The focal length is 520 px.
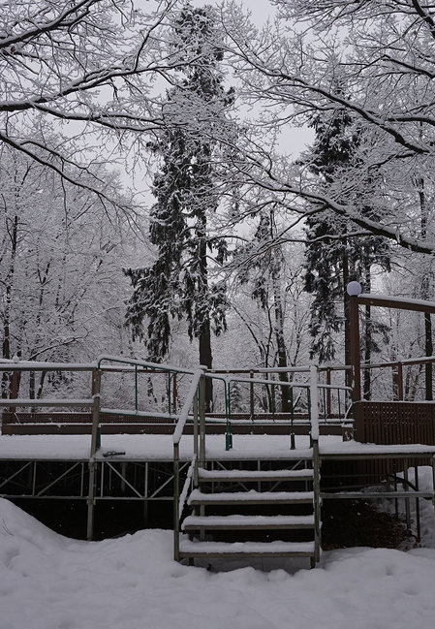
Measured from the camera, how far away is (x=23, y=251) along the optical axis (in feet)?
77.7

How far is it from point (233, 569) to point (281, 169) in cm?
1049

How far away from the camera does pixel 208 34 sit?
1344 centimetres

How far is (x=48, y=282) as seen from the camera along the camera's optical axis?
947 inches

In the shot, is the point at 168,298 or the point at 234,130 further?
the point at 168,298

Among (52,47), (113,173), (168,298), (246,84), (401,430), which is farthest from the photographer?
(113,173)

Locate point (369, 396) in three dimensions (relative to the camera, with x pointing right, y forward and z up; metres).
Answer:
(7.31, 24.46, -3.96)

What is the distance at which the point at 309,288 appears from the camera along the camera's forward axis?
73.6ft

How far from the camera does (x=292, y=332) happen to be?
3412cm

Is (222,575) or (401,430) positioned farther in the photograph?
(401,430)

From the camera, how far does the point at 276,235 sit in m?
14.3

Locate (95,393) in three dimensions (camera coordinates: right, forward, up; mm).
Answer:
(-1552, 6626, -1003)

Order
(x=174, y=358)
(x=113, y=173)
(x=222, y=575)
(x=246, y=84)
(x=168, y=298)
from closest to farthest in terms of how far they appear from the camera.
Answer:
(x=222, y=575) < (x=246, y=84) < (x=168, y=298) < (x=113, y=173) < (x=174, y=358)

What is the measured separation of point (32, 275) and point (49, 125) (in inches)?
506

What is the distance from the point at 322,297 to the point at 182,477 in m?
16.2

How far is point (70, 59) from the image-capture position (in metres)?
10.2

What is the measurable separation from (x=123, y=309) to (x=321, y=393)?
12502 mm

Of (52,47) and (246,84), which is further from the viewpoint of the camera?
(246,84)

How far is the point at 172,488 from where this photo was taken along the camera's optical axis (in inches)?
292

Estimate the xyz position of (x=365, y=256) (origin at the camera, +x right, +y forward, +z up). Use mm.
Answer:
(5899, 20467, 2305)

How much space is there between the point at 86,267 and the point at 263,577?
22219mm

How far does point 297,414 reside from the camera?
15949mm

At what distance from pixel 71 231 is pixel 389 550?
70.5 feet
